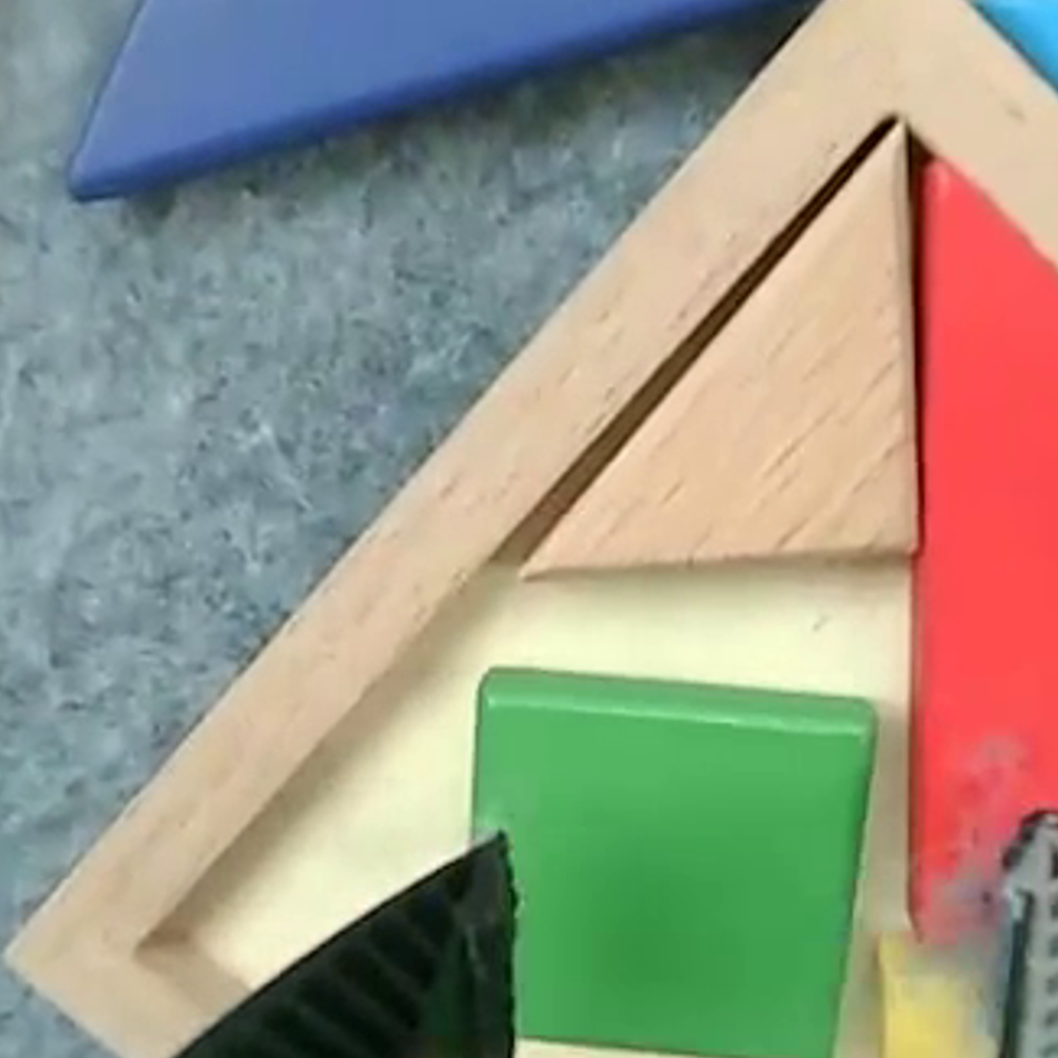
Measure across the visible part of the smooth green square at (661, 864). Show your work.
True span ≈ 3.6 cm
Endpoints: (643, 1050), (680, 680)
Apparent span = √((680 - 643)² + (1050 - 680)²) = 372 px
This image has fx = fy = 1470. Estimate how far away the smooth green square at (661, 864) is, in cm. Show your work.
Distance = focal length × true span / apparent span = 1470 × 3.6 / 372 = 14.2 cm
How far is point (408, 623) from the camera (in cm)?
12.9
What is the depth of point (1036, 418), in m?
0.120
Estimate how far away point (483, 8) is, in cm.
11.5
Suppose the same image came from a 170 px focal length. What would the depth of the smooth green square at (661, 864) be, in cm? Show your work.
Distance = focal length × true span / apparent span = 170 × 3.6 / 372 = 1.6 cm
